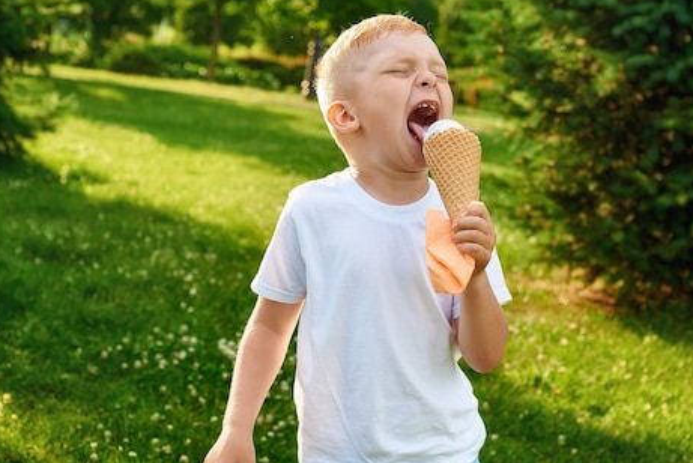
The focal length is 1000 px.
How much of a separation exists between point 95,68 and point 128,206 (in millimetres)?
38938

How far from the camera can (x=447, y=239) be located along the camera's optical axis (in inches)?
86.6

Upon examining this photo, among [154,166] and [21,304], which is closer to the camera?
[21,304]

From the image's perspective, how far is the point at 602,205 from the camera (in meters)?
7.38

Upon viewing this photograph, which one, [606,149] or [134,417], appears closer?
[134,417]

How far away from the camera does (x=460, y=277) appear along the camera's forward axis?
214 cm

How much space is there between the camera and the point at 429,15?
56692mm

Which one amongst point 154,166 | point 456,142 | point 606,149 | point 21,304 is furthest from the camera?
point 154,166

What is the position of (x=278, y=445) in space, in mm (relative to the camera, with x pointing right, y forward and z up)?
(-317, 4716, -1004)

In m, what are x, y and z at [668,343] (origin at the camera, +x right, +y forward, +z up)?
(2.15, 6.64, -0.75)

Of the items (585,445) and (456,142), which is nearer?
(456,142)

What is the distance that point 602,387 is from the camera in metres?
5.83

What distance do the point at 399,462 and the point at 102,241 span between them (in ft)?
20.1

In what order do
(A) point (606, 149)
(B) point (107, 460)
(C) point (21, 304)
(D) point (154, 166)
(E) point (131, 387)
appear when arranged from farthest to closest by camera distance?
(D) point (154, 166) > (A) point (606, 149) > (C) point (21, 304) > (E) point (131, 387) > (B) point (107, 460)

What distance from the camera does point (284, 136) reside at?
1978 cm

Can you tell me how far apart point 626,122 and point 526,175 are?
2.94 ft

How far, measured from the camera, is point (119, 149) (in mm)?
14815

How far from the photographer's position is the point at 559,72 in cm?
750

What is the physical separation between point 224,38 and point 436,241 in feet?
189

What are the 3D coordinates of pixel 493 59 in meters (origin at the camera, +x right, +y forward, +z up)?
(1.19, 7.99, 1.39)

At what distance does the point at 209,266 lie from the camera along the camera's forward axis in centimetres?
772

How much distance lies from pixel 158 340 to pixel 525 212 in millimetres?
3274

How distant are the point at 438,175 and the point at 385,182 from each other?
0.93 ft
